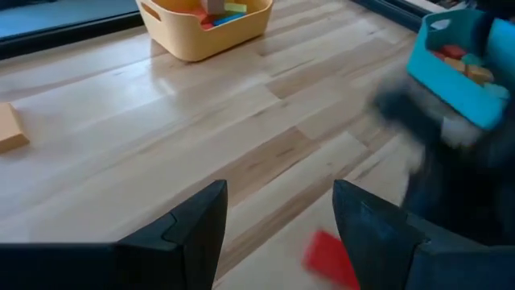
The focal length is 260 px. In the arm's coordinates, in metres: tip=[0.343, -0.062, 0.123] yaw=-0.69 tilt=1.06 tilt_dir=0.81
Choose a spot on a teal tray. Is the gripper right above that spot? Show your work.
Teal tray: at (479, 107)
Where the gripper would land: (253, 278)
Error right in the picture ≈ 0.291 m
Error up in the picture ≈ 0.202 m
Picture right, in the arm's axes = (cos(yaw), sin(yaw)) = (cos(-0.69), sin(-0.69)) = (0.771, -0.637)
Picture up, in the arm's axes = (-sin(yaw), cos(yaw)) = (0.637, 0.771)
Move = error right × picture right + error up × picture up = 0.291 × (0.771, -0.637) + 0.202 × (0.637, 0.771) = (0.353, -0.030) m
Goal = tip + move = (0.343, -0.062) + (0.353, -0.030) = (0.696, -0.092) m
Distance to move = √(0.353² + (-0.030)²) = 0.354 m
Lined up (within 0.02 m)? 0.354 ≥ 0.02, so no
